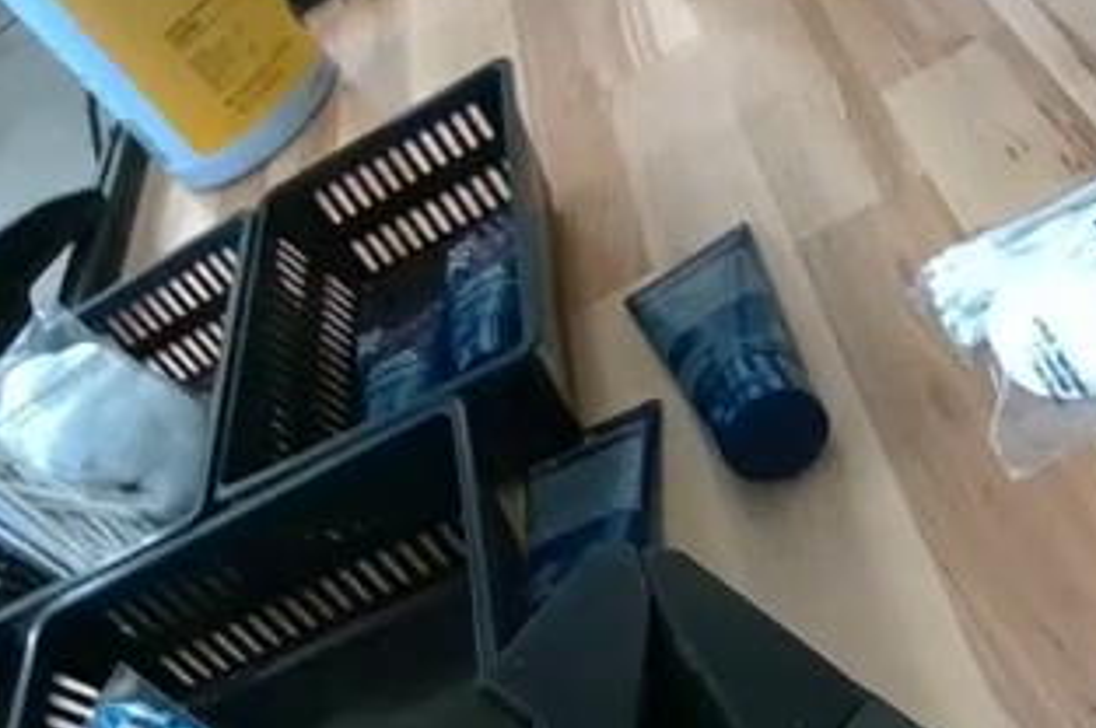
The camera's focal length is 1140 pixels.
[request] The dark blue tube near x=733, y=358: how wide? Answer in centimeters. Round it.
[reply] The real width of the dark blue tube near x=733, y=358 is roughly 3 cm.
